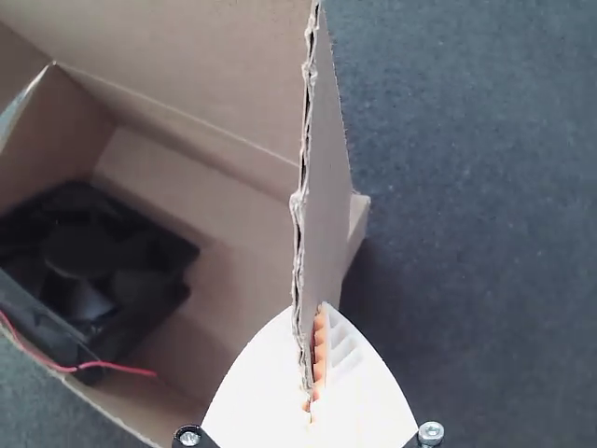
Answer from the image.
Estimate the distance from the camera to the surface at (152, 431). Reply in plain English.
Depth: 193 mm.
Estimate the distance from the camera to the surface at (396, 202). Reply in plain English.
Depth: 281 mm.
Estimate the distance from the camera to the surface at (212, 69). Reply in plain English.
Depth: 167 mm.
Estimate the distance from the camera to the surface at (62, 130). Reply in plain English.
Depth: 258 mm.
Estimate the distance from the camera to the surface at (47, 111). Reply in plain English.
Depth: 238 mm.
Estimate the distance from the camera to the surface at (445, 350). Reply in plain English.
Depth: 262 mm.
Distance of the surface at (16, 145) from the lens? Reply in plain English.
Around 227 mm.
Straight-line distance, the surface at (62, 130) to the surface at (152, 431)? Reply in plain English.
Best guess: 173 mm.
